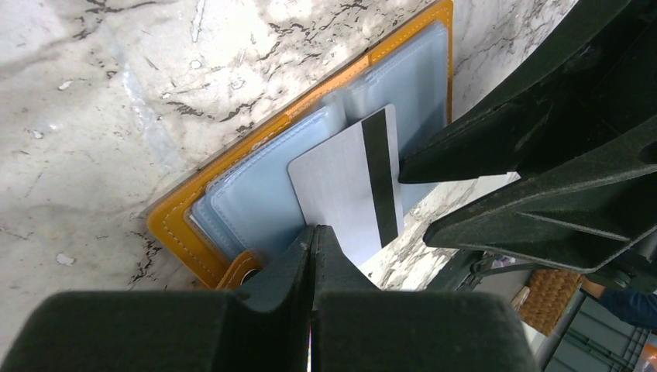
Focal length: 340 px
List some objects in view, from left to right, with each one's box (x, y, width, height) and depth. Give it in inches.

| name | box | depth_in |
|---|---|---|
| orange leather wallet | [147, 0, 305, 288] | 4.0 |
| brown wicker basket | [519, 270, 62, 66] | 29.7 |
| gray plastic crate | [544, 298, 105, 74] | 81.5 |

